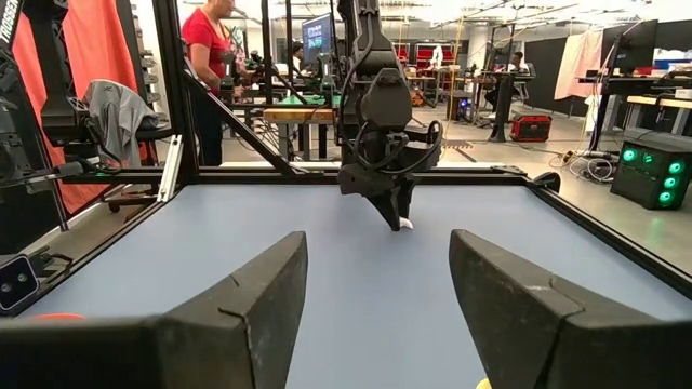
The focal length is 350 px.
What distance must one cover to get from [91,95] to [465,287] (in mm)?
2668

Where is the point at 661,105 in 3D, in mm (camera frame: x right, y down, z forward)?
(2514, -691, 2771)

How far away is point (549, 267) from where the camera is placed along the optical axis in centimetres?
44.5

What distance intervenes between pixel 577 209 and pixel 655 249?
7.195 ft

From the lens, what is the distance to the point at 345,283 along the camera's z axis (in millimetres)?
415

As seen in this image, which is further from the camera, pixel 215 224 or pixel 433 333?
pixel 215 224

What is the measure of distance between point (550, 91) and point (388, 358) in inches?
194.43

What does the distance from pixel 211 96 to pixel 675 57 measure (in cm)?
424.5

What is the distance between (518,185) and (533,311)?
0.753m

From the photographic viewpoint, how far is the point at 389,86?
1.441ft

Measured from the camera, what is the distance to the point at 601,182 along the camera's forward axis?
131.57 inches

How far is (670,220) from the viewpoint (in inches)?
98.70

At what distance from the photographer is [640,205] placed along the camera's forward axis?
111.13 inches

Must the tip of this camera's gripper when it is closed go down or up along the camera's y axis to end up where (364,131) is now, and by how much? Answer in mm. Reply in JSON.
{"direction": "up", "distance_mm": 101}

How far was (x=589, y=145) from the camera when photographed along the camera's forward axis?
3.586 meters

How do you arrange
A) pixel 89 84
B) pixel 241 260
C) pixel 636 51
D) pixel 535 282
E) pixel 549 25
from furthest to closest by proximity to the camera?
pixel 549 25, pixel 636 51, pixel 89 84, pixel 241 260, pixel 535 282

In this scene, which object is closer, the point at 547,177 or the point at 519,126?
the point at 547,177

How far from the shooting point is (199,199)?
675 millimetres

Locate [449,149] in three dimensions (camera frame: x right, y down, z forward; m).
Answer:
(1.177, -0.483, 3.963)

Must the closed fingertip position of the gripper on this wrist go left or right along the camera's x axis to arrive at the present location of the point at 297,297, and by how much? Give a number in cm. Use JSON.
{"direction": "left", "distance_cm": 2.3}

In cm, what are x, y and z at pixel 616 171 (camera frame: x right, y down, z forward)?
(240.9, -18.7, 308.7)

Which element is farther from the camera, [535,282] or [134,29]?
[134,29]

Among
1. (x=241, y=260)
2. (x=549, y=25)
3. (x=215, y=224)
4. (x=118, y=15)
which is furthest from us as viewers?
(x=549, y=25)

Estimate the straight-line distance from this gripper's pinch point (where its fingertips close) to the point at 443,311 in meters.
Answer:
0.294

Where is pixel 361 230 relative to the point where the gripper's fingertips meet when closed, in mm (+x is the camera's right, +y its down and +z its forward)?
(16, 41, 436)

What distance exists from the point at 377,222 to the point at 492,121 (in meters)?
4.554

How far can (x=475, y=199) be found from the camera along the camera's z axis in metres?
0.669
